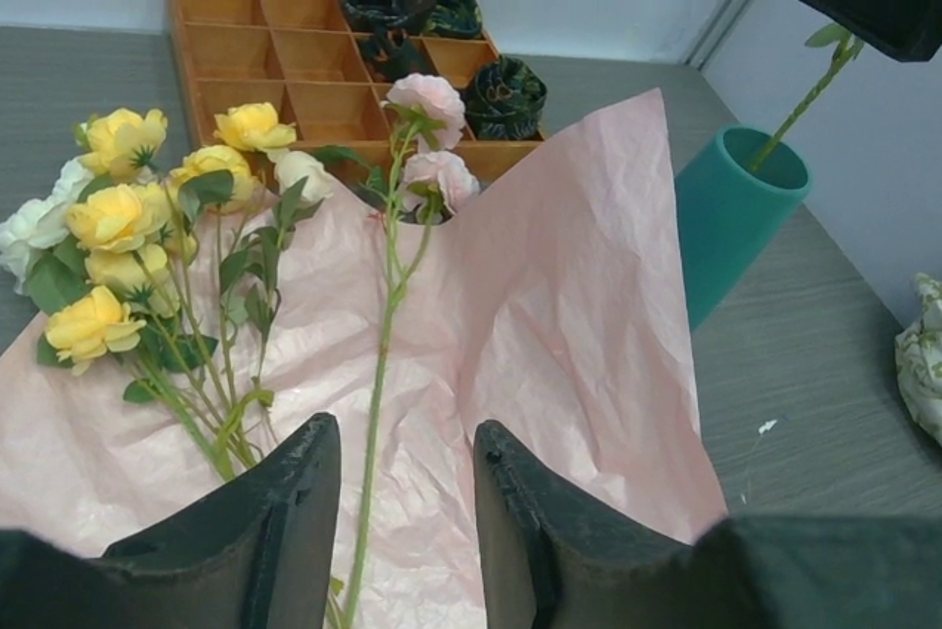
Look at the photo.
What's the sideways correction so the jaws line up with the pink paper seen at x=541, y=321?
0.088 m to the right
From the tips of the fingers, how far forward along the approach axis is the yellow rose seen at x=93, y=329?
approx. 0.188 m
right shift needed to reach the yellow rose seen at x=93, y=329?
no
How much does the wrist need to advance for the fingertips to be even with the pink paper?
approx. 0.211 m
